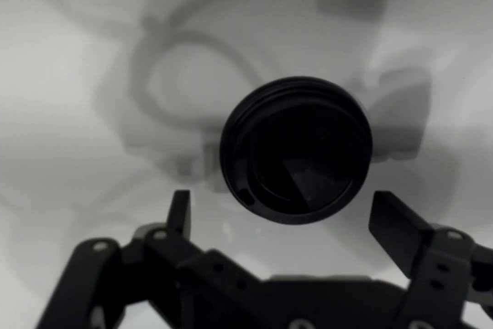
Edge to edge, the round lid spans 69 millimeters.
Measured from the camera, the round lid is 154 millimeters away.
